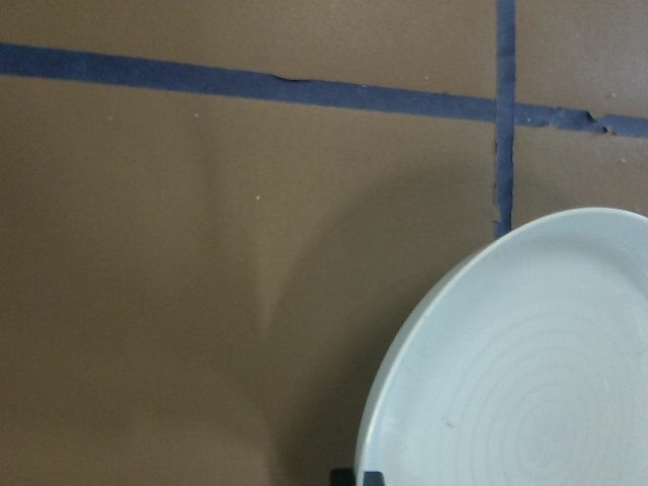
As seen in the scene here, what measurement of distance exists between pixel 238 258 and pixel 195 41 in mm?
76

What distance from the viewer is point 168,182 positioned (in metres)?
0.16

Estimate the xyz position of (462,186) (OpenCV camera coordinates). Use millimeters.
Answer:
(57, -25, 196)

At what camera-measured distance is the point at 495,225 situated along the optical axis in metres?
0.20

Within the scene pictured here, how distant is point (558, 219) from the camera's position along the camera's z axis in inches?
6.95

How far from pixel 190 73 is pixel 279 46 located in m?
0.03

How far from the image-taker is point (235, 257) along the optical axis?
0.549ft

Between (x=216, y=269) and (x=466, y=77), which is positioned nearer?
(x=216, y=269)

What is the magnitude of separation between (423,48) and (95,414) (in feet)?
0.59

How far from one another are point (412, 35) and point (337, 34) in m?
0.03

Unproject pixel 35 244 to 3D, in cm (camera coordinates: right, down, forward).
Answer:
(-9.1, 0.0, 14.7)

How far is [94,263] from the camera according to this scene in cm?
15.3

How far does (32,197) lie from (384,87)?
0.13 m

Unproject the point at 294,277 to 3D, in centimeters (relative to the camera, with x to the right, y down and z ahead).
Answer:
(-1.1, 1.2, 17.4)

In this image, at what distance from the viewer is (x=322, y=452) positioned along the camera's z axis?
18.0 centimetres

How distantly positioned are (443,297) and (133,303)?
0.11 m

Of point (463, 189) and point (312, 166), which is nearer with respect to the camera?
point (312, 166)

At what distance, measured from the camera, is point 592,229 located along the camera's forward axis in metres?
0.18

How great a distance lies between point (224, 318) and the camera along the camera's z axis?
0.547 feet

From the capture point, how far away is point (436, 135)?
192 millimetres
